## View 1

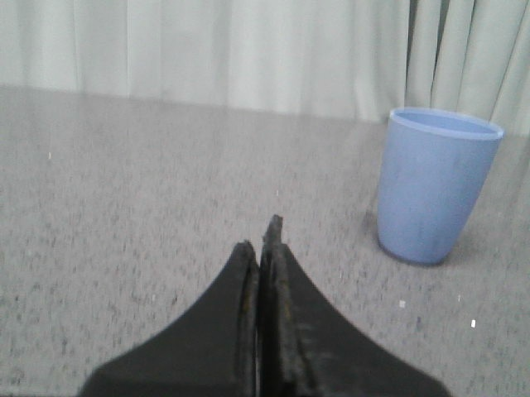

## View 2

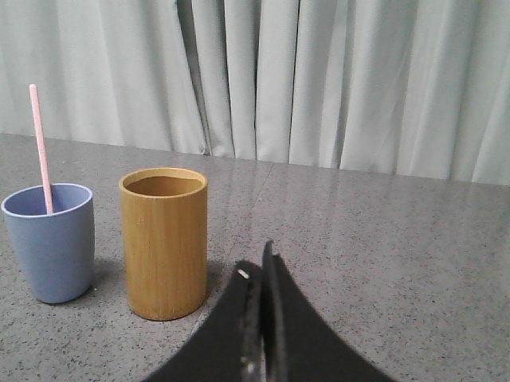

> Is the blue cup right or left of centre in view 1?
right
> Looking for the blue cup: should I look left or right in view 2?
left
